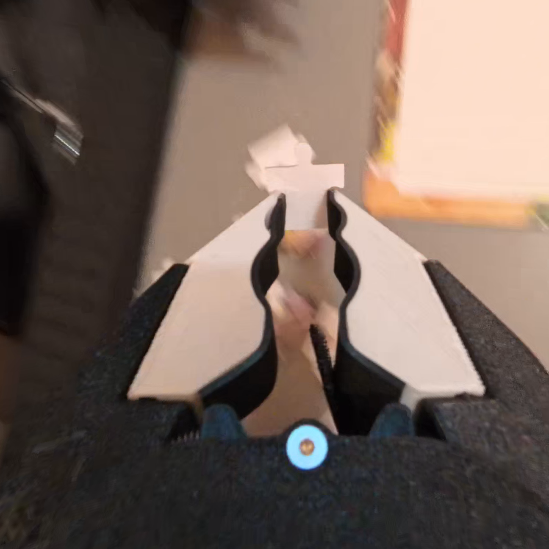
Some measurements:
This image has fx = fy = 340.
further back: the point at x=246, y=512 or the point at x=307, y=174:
point at x=307, y=174
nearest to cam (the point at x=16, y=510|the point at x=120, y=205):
point at x=16, y=510
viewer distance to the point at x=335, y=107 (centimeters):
21.4
